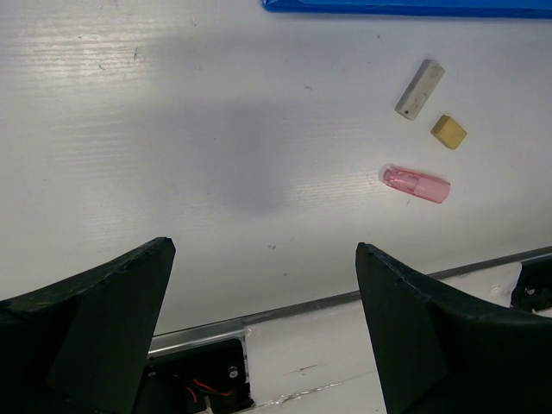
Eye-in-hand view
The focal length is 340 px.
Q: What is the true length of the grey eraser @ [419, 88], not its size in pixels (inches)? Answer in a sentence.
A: Measured along its longest side, the grey eraser @ [419, 88] is about 2.2 in.
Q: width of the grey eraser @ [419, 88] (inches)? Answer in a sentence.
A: A gripper closing on the grey eraser @ [419, 88] needs an opening of about 0.9 in.
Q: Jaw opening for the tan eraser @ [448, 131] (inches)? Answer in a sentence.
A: The width of the tan eraser @ [448, 131] is 1.0 in.
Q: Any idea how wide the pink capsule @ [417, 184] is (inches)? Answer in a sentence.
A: The real-world width of the pink capsule @ [417, 184] is close to 1.0 in.
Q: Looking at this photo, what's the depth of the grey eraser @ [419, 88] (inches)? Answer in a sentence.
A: The grey eraser @ [419, 88] appears at a camera distance of 12.6 in.
